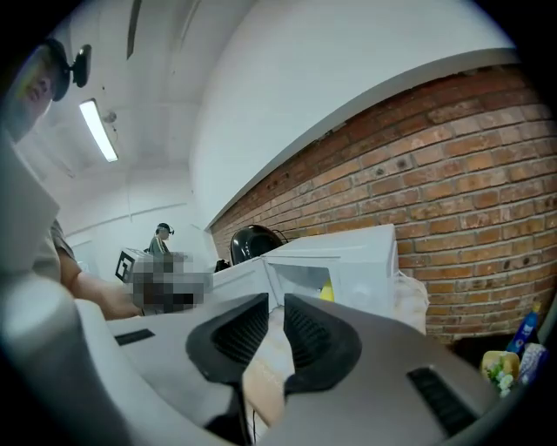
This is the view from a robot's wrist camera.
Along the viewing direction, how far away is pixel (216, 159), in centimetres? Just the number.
116.6
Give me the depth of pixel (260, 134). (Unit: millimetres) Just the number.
618
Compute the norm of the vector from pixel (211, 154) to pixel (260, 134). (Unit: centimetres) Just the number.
91.9
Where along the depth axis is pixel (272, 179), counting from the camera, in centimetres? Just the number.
83.5
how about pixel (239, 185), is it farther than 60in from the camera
No.
